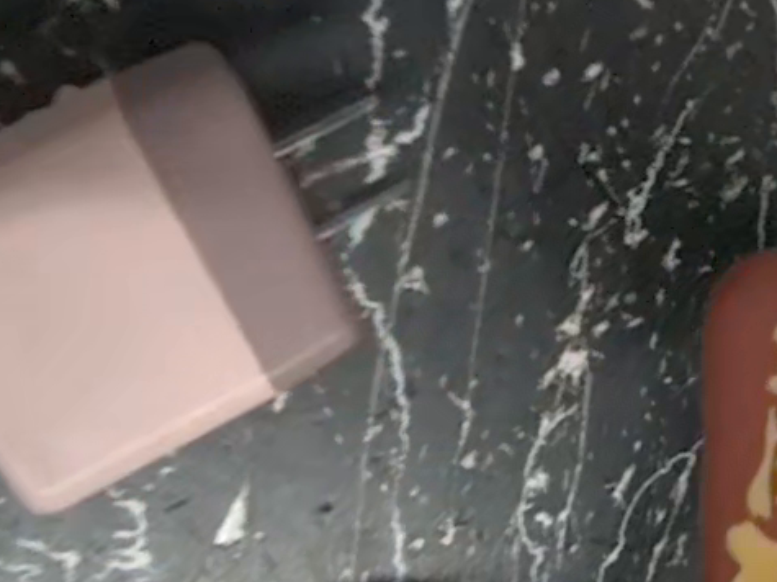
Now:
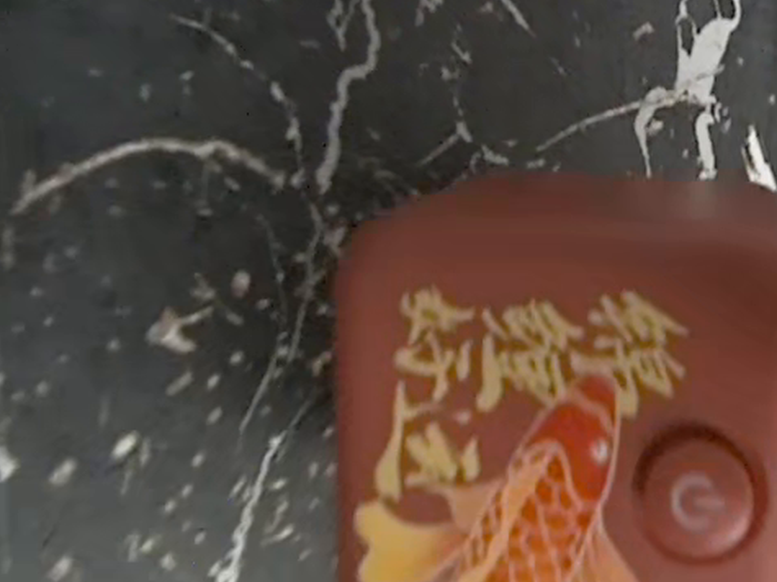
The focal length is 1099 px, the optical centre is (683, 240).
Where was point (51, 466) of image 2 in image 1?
[545, 70]
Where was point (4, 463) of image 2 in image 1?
[517, 57]
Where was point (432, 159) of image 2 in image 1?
out of view
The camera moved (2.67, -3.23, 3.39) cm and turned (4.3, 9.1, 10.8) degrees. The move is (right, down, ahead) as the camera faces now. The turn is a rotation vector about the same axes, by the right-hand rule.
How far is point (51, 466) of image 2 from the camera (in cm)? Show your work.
Same point in image 1: (545, 70)
Lens distortion: small, but non-square pixels can throw off triangulation
Depth by eye ≈ 13.8 cm
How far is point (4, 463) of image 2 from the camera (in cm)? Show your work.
Same point in image 1: (517, 57)
Lens distortion: small, but non-square pixels can throw off triangulation
Depth by eye ≈ 13.5 cm
